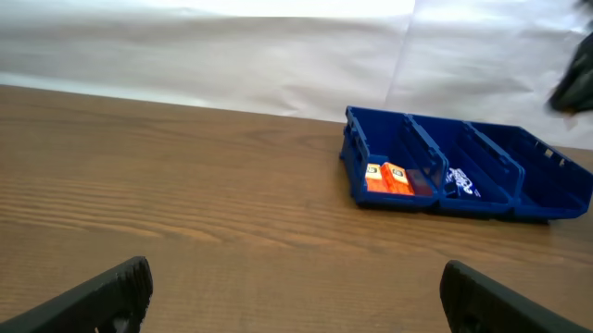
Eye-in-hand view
Horizontally speaking, is the tray at (463, 176) right of the tool tip? Yes or no?
Answer:
yes
How far does the hand need to go straight ahead to be even with the tray at (463, 176)? A rough figure will do. Tell me briefly.
Answer:
Looks like 31 cm.
